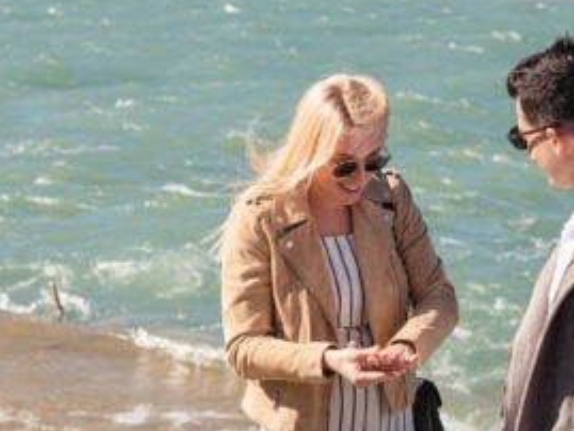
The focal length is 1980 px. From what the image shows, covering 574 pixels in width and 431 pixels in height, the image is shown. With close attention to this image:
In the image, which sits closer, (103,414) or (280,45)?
(103,414)

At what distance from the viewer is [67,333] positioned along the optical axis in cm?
1299

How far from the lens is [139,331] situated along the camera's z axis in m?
13.5

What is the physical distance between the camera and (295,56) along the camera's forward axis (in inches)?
2256

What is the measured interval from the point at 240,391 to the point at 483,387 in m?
1.99

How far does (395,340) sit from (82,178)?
807 inches

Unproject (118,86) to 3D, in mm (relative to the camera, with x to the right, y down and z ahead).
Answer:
(-3614, -2767, 42457)

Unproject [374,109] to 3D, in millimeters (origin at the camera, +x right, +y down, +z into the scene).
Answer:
(184, -222, 4159)

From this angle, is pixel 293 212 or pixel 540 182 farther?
pixel 540 182

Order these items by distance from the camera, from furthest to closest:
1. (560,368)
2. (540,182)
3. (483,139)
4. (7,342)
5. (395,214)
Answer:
(483,139), (540,182), (7,342), (395,214), (560,368)

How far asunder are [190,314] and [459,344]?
84.2 inches

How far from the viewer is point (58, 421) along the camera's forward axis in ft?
32.2

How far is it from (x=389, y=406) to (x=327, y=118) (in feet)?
2.08

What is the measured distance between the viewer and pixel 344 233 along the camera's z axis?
4.29 m

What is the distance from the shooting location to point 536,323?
11.7 ft

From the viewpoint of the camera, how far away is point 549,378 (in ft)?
11.8

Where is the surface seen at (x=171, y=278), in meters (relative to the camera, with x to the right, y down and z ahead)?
(-0.97, 0.53, 16.73)

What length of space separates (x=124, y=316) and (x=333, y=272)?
10507mm

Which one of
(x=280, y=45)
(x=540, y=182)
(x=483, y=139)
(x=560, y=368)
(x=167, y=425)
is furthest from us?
(x=280, y=45)

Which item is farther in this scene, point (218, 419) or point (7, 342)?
point (7, 342)

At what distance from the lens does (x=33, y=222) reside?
20237mm

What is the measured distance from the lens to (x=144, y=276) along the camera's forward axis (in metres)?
16.8

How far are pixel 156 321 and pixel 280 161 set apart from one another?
34.0 feet
